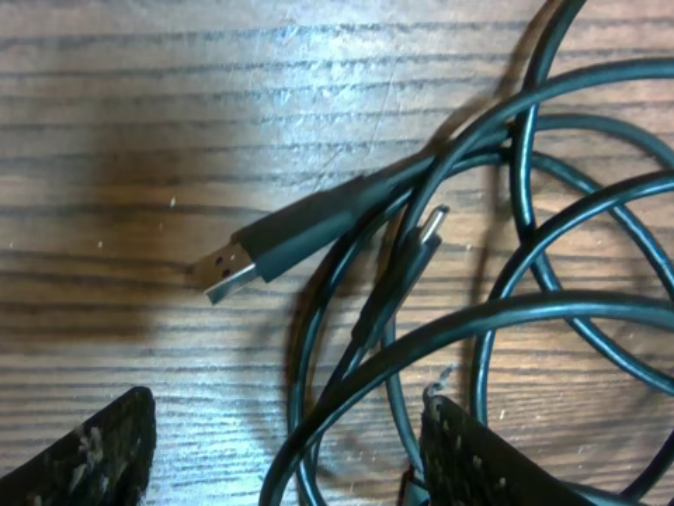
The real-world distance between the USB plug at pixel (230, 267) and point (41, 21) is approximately 7 centimeters.
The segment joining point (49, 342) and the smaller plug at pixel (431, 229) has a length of 10 centimeters.
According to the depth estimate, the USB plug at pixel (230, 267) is 11 centimeters from the camera.
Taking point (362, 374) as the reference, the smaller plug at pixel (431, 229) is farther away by 4 centimeters.
